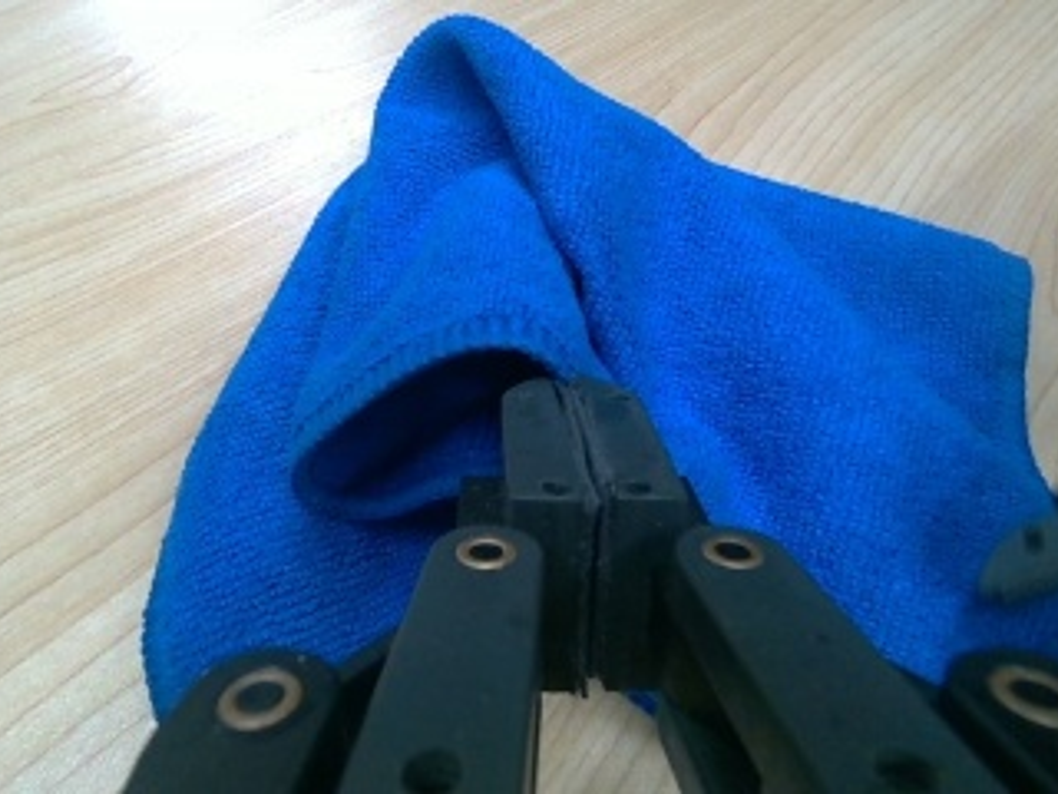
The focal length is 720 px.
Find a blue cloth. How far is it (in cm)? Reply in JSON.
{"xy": [533, 243], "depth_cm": 12.8}
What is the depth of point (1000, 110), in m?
0.242
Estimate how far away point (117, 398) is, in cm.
16.6
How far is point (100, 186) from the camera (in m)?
0.210
